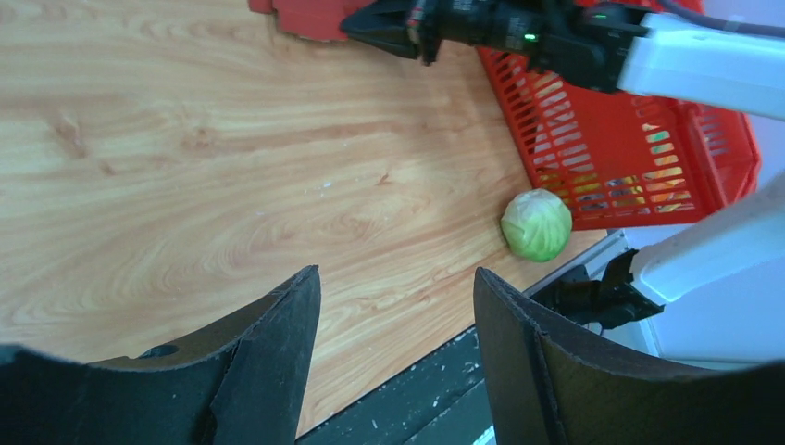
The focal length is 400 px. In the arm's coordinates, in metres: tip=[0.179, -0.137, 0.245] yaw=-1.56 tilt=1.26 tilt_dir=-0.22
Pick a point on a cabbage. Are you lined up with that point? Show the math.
Cabbage: at (538, 218)
Where the gripper would land if lowered straight down: (229, 312)
Gap right in the picture ~ 0.353 m
Gap up in the picture ~ 0.138 m
Picture right, in the arm's axes = (cos(yaw), sin(yaw)) = (cos(-1.56), sin(-1.56)) = (0.011, -1.000)
Picture up, in the arm's axes = (-sin(yaw), cos(yaw)) = (1.000, 0.011)
Move = gap right * picture right + gap up * picture up = 0.353 * (0.011, -1.000) + 0.138 * (1.000, 0.011) = (0.142, -0.351) m
Target = tip + move = (0.179, -0.137) + (0.142, -0.351) = (0.321, -0.488) m
Distance to move = sqrt(0.142**2 + (-0.351)**2) = 0.379 m
Lined up (within 0.02 m)? 0.379 >= 0.02, so no
